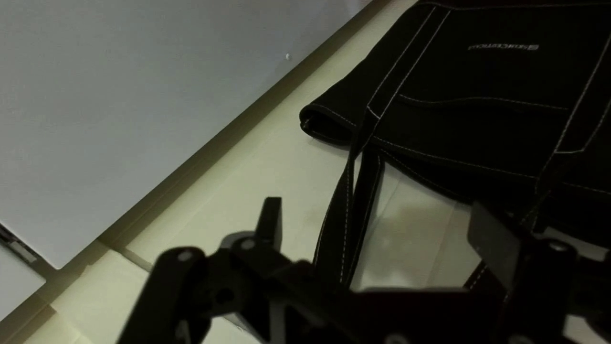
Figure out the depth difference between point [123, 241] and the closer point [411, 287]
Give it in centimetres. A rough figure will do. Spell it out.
twelve centimetres
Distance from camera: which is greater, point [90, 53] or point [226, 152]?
point [226, 152]
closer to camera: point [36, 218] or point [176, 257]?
point [176, 257]
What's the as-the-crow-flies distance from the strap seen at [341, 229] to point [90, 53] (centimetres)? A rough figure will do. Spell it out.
thirty-three centimetres
